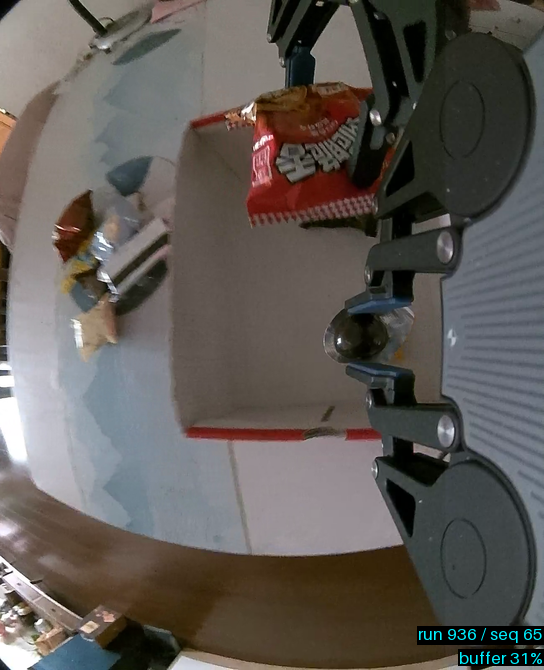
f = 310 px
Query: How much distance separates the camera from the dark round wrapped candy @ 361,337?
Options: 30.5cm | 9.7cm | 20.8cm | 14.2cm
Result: 14.2cm
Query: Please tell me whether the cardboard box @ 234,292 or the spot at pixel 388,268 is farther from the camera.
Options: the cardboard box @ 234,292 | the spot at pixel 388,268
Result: the cardboard box @ 234,292
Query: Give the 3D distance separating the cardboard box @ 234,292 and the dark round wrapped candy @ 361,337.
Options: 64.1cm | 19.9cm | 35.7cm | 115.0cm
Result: 19.9cm
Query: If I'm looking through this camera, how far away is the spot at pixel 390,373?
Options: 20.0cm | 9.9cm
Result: 9.9cm
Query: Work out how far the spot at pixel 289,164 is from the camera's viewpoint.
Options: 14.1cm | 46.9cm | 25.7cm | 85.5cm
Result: 14.1cm
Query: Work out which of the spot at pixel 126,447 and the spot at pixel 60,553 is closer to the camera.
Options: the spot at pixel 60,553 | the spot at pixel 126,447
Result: the spot at pixel 126,447
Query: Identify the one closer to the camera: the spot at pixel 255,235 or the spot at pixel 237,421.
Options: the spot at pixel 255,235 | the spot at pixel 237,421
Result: the spot at pixel 237,421
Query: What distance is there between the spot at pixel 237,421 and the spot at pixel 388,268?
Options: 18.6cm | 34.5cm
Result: 18.6cm
